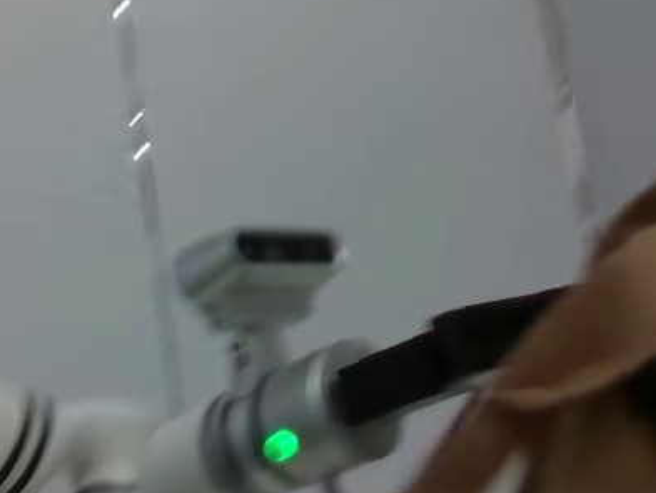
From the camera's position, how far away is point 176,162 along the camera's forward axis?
830 mm

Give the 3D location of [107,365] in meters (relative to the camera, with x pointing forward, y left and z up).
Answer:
(0.805, 0.176, -0.095)

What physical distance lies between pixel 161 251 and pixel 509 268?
0.30 metres

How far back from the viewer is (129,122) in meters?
0.82

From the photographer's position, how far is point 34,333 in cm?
79.2

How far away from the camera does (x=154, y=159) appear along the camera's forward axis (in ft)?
2.71

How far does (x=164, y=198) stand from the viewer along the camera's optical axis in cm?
82.5

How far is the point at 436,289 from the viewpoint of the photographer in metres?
0.88

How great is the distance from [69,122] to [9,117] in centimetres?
4.7

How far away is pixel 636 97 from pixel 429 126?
6.67 inches

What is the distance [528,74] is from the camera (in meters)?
0.91

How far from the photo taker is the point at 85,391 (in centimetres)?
79.9

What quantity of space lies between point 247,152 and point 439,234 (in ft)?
0.59

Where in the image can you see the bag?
[618,421]

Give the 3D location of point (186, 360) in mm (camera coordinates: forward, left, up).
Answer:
(822, 115, -92)
